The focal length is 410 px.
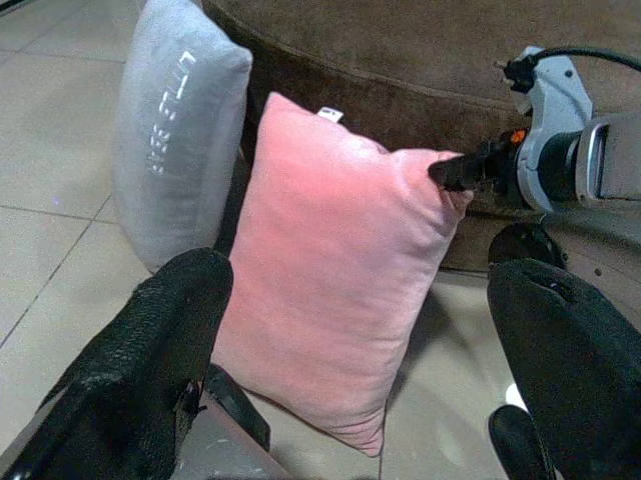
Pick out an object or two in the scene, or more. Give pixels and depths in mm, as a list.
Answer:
- pink pillow (336,290): 445 mm

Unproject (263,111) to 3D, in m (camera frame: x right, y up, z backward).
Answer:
(-0.083, 0.170, -0.542)

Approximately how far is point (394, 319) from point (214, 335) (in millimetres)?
384

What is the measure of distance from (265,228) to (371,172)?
0.462ft

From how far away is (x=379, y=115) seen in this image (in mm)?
451

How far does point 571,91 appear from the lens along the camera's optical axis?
0.289 meters

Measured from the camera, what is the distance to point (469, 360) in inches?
25.21

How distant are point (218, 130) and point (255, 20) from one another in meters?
0.134

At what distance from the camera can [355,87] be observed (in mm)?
441

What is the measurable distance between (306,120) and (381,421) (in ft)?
1.304

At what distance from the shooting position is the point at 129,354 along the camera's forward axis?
0.060 m

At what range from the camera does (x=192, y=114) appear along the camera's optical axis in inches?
18.78

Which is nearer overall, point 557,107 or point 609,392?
point 609,392

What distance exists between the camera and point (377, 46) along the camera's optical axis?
415 millimetres

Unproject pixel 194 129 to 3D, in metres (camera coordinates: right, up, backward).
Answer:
(-0.158, 0.132, -0.489)

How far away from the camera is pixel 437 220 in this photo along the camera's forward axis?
1.319 ft

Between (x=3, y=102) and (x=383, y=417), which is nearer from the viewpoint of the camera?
(x=383, y=417)

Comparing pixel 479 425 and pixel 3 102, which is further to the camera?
pixel 3 102
